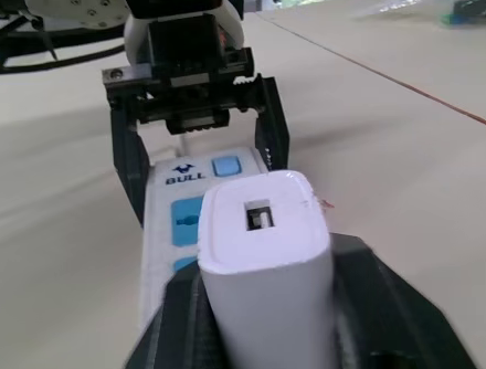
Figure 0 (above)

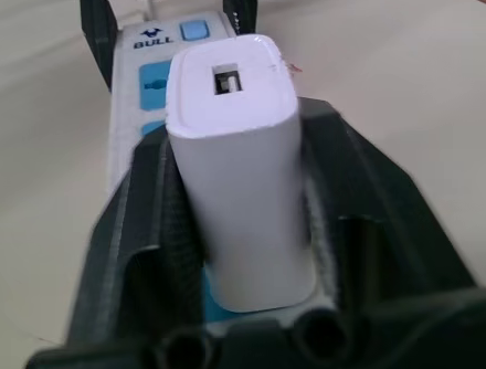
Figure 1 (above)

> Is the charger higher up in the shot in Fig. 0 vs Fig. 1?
no
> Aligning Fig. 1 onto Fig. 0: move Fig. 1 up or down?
down
